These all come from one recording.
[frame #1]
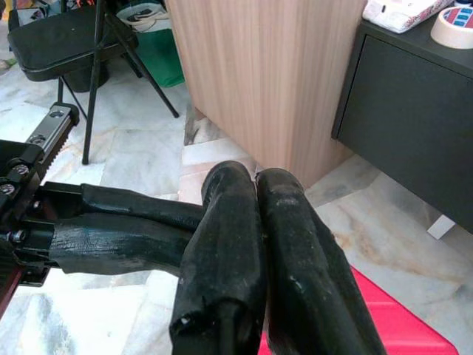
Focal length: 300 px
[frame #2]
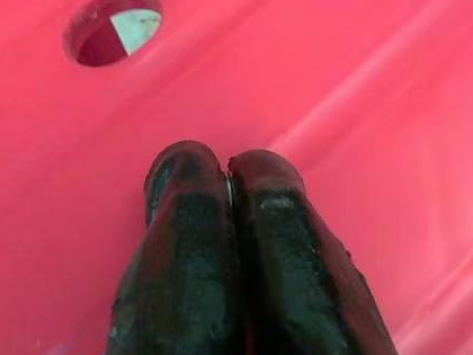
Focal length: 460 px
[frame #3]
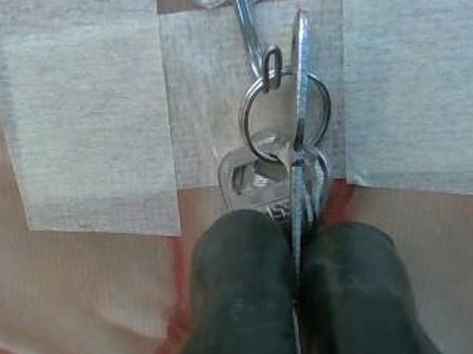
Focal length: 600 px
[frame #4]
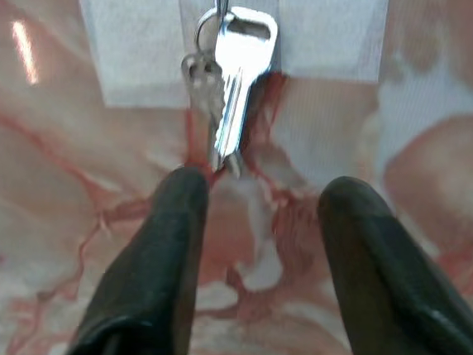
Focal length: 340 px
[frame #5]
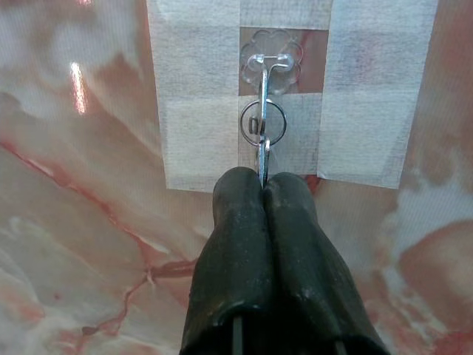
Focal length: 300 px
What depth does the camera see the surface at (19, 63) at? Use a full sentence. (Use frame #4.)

Along the camera's viewing axis, the surface at (19, 63) is 11.8 cm out.

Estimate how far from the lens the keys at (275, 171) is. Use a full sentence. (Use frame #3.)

By my estimate, the keys at (275, 171) are 11.4 cm from the camera.

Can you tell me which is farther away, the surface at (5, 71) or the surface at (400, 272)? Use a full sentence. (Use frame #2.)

Depth comparison of the surface at (5, 71) and the surface at (400, 272): the farther is the surface at (5, 71).

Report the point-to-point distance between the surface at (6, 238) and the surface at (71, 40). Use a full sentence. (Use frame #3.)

The surface at (71, 40) lies at a distance from the surface at (6, 238) of about 4.6 cm.

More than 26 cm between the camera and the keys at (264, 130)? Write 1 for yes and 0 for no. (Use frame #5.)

0

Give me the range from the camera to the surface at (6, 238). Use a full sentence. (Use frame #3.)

The estimated depth of the surface at (6, 238) from the camera is 12.6 cm.

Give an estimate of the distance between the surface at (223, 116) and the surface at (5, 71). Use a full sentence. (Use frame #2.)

The direct distance between the surface at (223, 116) and the surface at (5, 71) works out to 6.5 cm.

